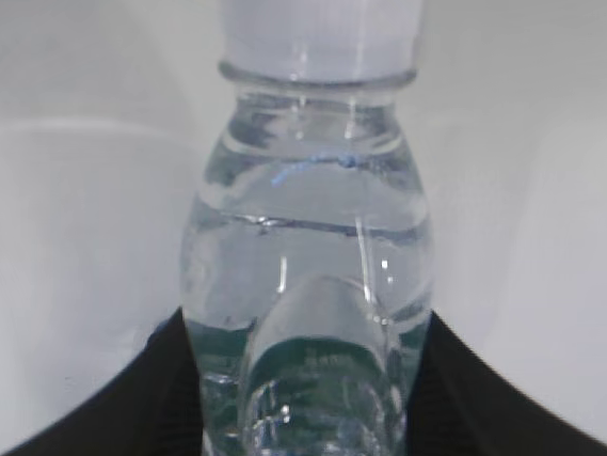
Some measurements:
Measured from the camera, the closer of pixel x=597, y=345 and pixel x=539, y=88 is pixel x=539, y=88.
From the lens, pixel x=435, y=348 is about 0.09 m away.
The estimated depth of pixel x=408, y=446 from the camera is 0.10 m.
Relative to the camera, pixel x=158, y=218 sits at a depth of 0.19 m.
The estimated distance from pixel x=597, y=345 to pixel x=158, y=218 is 0.19 m.
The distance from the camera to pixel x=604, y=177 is 0.19 m.
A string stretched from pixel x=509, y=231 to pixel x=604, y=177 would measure 0.04 m.
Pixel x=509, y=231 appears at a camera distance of 0.20 m.
